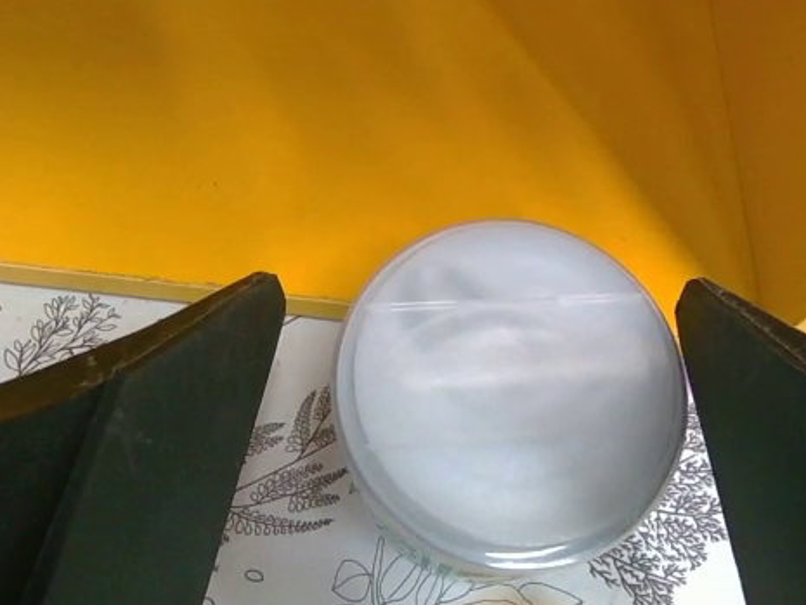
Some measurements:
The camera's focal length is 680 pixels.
(1) What's the grasp width for the white-lidded can at column 512, row 385?
Solution: approximately 6.6 cm
(2) Find the real distance, not the image one, between the yellow counter at column 364, row 47 and the white-lidded can at column 512, row 385.
Solution: approximately 15.8 cm
(3) For this photo, is the yellow counter at column 364, row 47 or the white-lidded can at column 512, row 385 closer to the camera?
Solution: the white-lidded can
